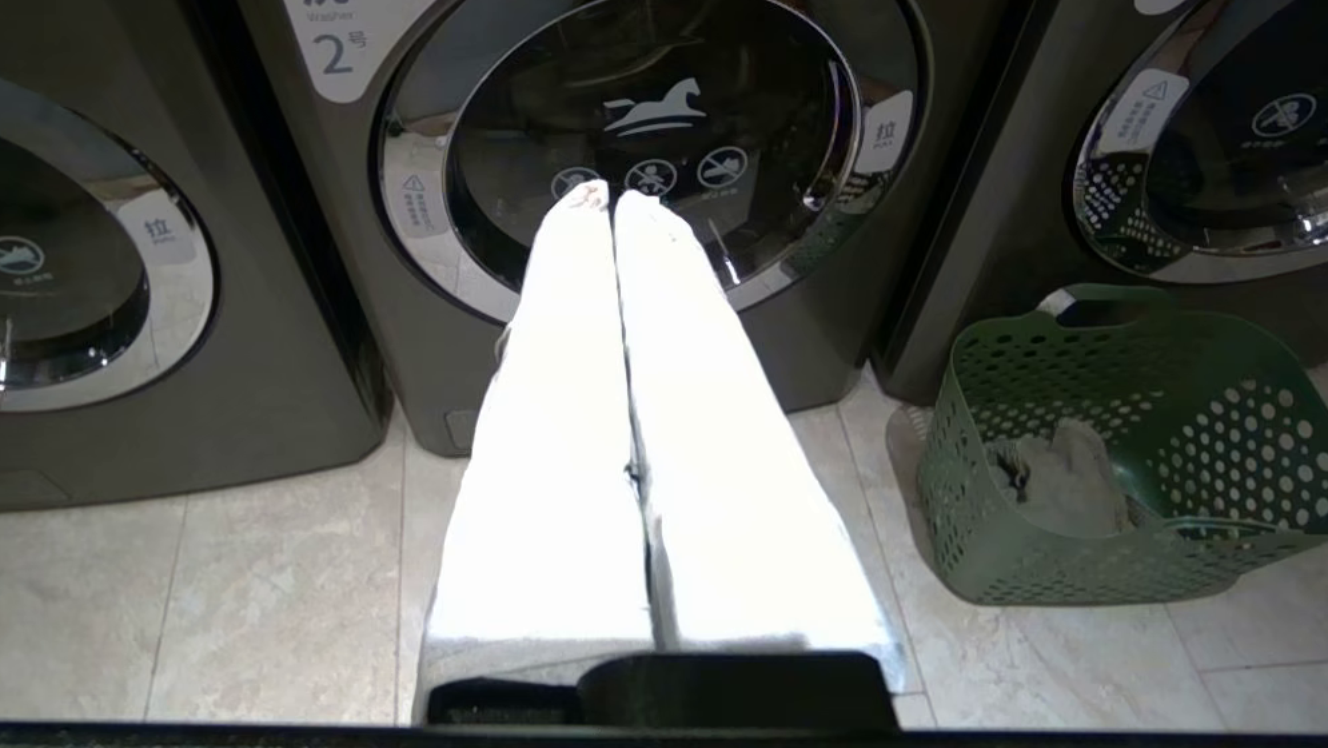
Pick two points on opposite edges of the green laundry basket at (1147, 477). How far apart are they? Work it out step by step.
True size ~ 40.0 cm
Edge pixels: (1147, 289), (1147, 601)
Apparent size = 601 - 289 = 312 px
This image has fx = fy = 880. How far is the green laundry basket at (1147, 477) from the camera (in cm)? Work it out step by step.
Depth = focal length * true size / apparent size = 880 * 40.0 / 312 = 112.8 cm
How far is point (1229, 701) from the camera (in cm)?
108.0
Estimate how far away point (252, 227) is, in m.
0.939
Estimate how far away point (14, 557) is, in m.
1.319
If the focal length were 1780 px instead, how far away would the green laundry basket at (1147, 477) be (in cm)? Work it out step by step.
Depth = focal length * true size / apparent size = 1780 * 40.0 / 312 = 228.2 cm
